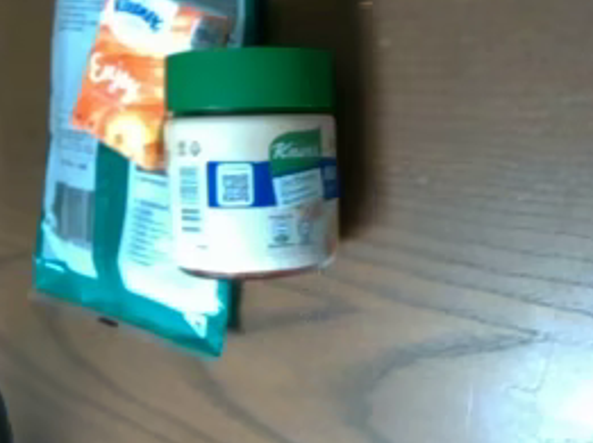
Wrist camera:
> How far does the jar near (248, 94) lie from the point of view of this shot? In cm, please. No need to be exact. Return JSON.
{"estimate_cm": 26}
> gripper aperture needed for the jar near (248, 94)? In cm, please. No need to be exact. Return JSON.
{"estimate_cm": 6}
